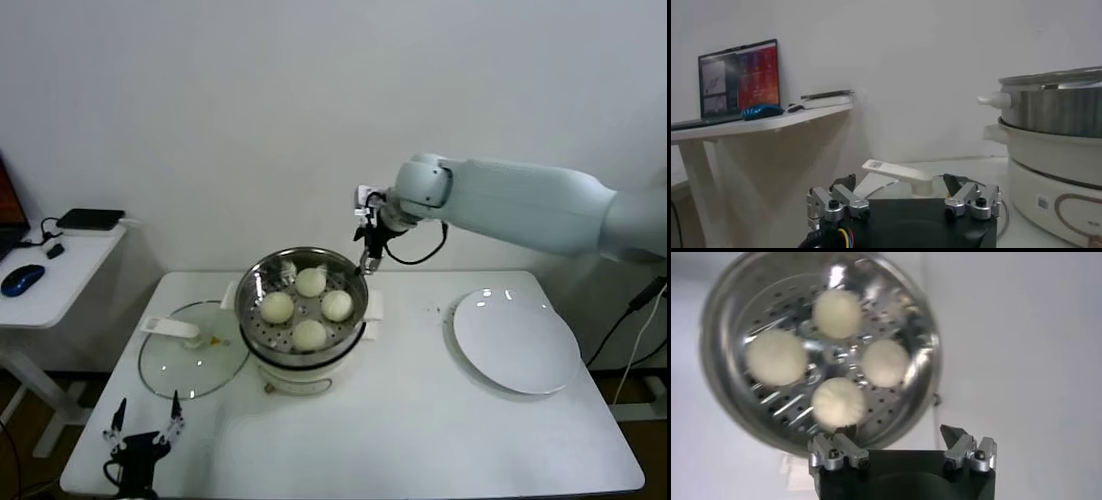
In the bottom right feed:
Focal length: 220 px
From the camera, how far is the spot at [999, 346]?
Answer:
about 0.447m
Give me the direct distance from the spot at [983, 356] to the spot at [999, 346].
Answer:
about 0.046m
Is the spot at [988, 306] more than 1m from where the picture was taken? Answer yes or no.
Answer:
no
